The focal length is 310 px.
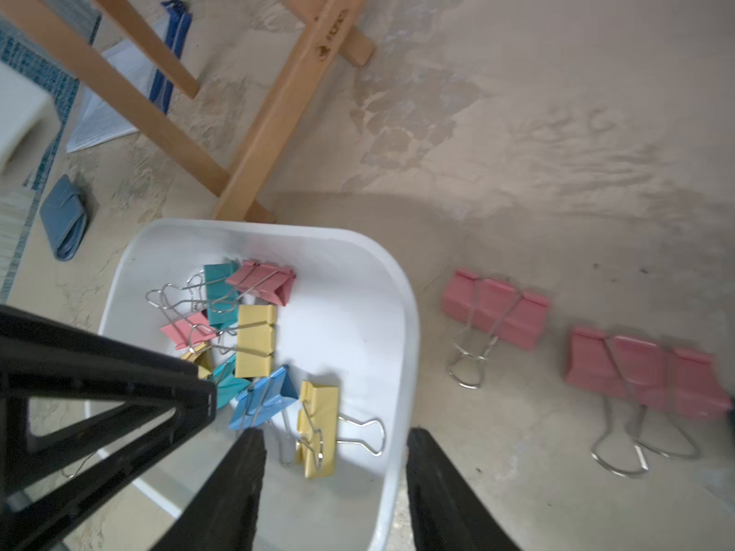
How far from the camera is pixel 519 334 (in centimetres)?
17.2

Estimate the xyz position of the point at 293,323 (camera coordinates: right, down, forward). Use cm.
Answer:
(-5.9, 3.5, 23.7)

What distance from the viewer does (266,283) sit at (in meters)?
0.230

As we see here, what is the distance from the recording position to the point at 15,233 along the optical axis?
0.475 m

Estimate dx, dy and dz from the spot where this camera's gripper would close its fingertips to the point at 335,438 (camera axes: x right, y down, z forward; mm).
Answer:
(-12, 51, 110)

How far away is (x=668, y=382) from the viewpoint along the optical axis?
14.8 cm

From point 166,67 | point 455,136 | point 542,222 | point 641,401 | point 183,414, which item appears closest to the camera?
point 183,414

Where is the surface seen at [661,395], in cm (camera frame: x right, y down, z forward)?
(12.6, 4.8, 14.9)

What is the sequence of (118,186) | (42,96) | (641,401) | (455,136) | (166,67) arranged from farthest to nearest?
(118,186) > (166,67) > (455,136) > (641,401) > (42,96)

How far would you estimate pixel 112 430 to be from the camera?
97mm

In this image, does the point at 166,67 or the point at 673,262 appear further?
the point at 166,67

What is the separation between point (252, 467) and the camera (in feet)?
0.264

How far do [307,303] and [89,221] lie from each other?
0.378 m

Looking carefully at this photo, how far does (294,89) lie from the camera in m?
0.209

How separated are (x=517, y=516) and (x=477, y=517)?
13.8cm

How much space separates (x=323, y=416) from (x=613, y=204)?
20.4 centimetres

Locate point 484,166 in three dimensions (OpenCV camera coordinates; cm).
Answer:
(7.5, -6.7, 21.1)

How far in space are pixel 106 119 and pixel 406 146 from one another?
44.9 cm

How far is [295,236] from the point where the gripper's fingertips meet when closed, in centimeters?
11.0

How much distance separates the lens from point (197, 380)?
11.3 centimetres

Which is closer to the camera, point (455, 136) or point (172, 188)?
point (455, 136)

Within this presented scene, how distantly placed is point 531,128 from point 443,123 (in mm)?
54

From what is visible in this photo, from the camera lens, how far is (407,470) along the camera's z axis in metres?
0.100

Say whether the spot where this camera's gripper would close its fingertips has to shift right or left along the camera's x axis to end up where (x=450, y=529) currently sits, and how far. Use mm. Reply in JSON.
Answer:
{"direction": "right", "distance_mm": 27}

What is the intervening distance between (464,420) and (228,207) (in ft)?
0.654

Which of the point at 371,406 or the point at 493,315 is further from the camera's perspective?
the point at 371,406

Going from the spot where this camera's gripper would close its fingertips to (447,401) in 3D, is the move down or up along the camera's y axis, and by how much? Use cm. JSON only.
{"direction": "down", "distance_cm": 2.0}
